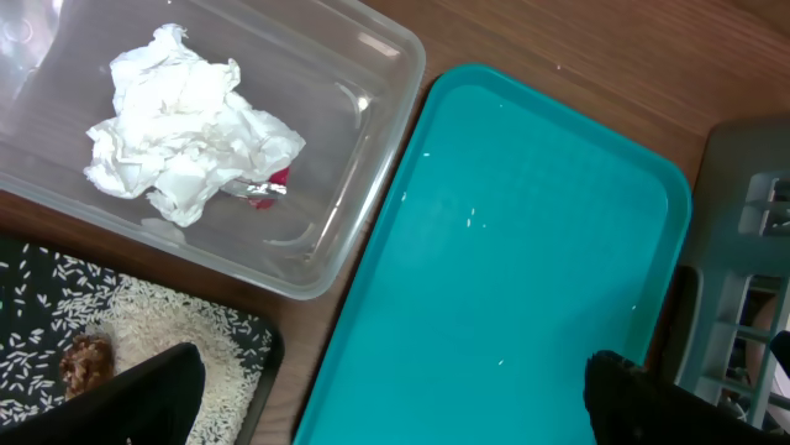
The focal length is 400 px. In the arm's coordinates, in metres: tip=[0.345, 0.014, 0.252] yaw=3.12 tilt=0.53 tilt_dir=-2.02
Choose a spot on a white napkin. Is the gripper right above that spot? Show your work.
White napkin: at (188, 140)
Spot straight below the gripper: (335, 283)
Error right in the picture ≈ -0.097 m
Error up in the picture ≈ 0.094 m
Picture right, in the arm's axes = (cos(yaw), sin(yaw)) = (cos(3.12), sin(3.12)) = (-1.000, 0.022)
Picture up, in the arm's axes = (-sin(yaw), cos(yaw)) = (-0.022, -1.000)
Move = error right × picture right + error up × picture up = -0.097 × (-1.000, 0.022) + 0.094 × (-0.022, -1.000) = (0.095, -0.096) m
Target = tip + move = (0.345, 0.014) + (0.095, -0.096) = (0.440, -0.082) m
Distance to move = √(0.095² + (-0.096)²) = 0.135 m
Lined up (within 0.02 m)? 0.135 ≥ 0.02, so no
